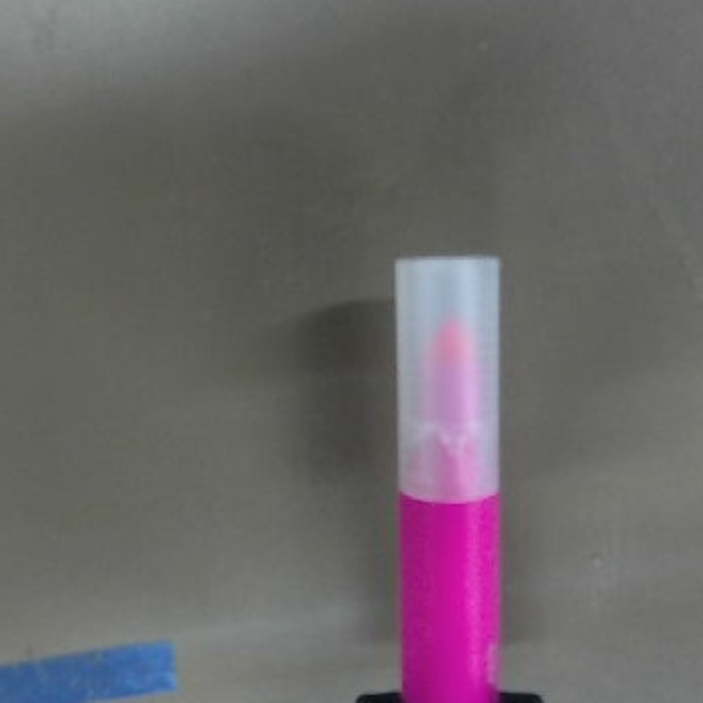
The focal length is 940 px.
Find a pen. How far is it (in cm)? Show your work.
Location: (448, 309)
Edges: (403, 578), (498, 578)
Size in pixels = 498 − 403 = 95 px
True size ≈ 1.5 cm
Depth = focal length × true size / size in pixels = 940 × 1.5 / 95 = 14.8 cm
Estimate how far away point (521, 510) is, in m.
0.163
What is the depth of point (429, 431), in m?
0.146
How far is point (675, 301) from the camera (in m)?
0.157
